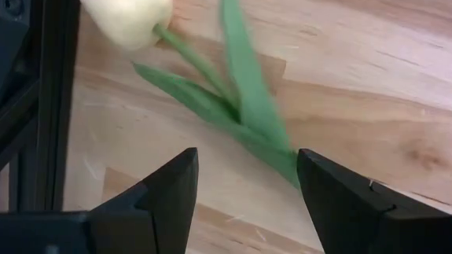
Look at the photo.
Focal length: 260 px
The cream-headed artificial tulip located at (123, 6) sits 4 inches from the gripper's fingertips.
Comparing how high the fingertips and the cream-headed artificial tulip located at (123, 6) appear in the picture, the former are lower.
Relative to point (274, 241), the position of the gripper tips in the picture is higher.
